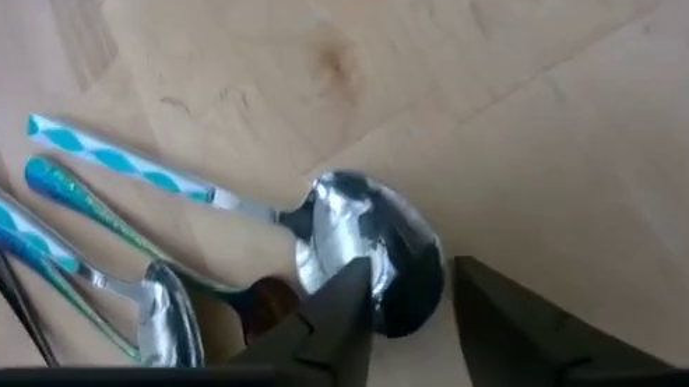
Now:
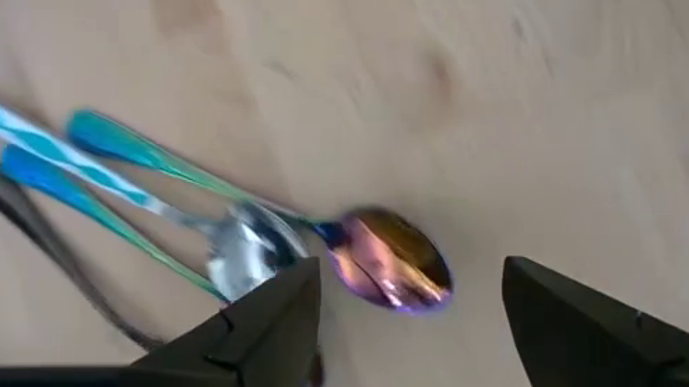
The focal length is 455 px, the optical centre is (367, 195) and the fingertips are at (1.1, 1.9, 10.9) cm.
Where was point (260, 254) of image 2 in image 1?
[169, 328]
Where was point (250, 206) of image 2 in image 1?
[163, 273]
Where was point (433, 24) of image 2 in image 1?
[321, 6]
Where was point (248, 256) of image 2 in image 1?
[159, 329]
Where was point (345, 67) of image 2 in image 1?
[234, 87]
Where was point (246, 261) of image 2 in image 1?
[158, 334]
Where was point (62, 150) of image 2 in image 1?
[13, 218]
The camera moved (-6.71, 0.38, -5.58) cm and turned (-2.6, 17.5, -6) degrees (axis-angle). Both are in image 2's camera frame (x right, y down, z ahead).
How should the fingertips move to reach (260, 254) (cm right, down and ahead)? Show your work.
Same point in image 1: (169, 328)
Lens distortion: small
With the camera's turn undone = (169, 328) rotated by (2.6, -17.5, 6) degrees = (-40, 298)
Disparity in x = -40 - 260 = -300 px
Pixels from centre = -40 - 367 = -407 px
Depth = (focal length * move right - pixels from centre * move ahead) / disparity = (455 * (-6.71) - (-407) * (-5.58)) / (-300) = (-3053.05 - 2271.06) / (-300) = -5324.11 / (-300) = 17.7 cm
Right of the camera = (x - centre x) * depth / focal length = (260 - 367) * 17.7 / 455 = -4.2 cm
Down from the camera = (y - centre y) * depth / focal length = (254 - 195) * 17.7 / 455 = 2.3 cm
Offset = (right, down, depth) - fingertips = (-4.2, 2.3, 17.7) - (1.1, 1.9, 10.9) = (-5.3, 0.4, 6.8) cm
Between the fingers? no
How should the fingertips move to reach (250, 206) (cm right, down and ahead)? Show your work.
Same point in image 1: (163, 273)
Lens distortion: small
With the camera's turn undone = (163, 273) rotated by (2.6, -17.5, 6) degrees = (-44, 232)
Disparity in x = -44 - 250 = -294 px
Pixels from centre = -44 - 367 = -411 px
Depth = (focal length * move right - pixels from centre * move ahead) / disparity = (455 * (-6.71) - (-411) * (-5.58)) / (-294) = (-3053.05 - 2293.38) / (-294) = -5346.43 / (-294) = 18.2 cm
Right of the camera = (x - centre x) * depth / focal length = (250 - 367) * 18.2 / 455 = -4.7 cm
Down from the camera = (y - centre y) * depth / focal length = (206 - 195) * 18.2 / 455 = 0.4 cm
Offset = (right, down, depth) - fingertips = (-4.7, 0.4, 18.2) - (1.1, 1.9, 10.9) = (-5.8, -1.5, 7.3) cm
Between the fingers? no
